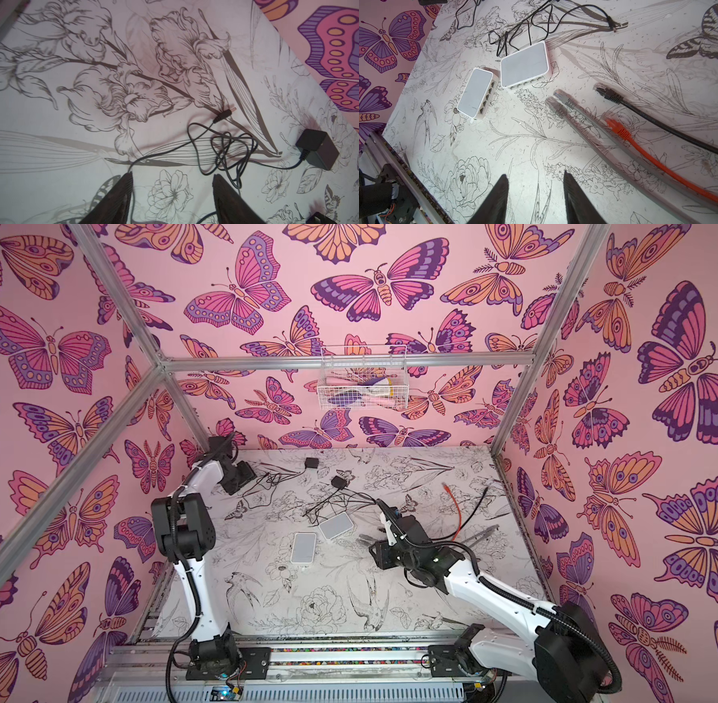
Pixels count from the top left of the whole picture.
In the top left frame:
Distance from the fingertips to the barrel plug at x=225, y=114: 101 mm.
Ignoring sideways offset, the black power adapter at x=317, y=149 is ahead of the fingertips along the gripper's axis by 72 mm.
The horizontal offset in the image from the tool tip to the black power adapter at x=317, y=149 is 207 mm right.
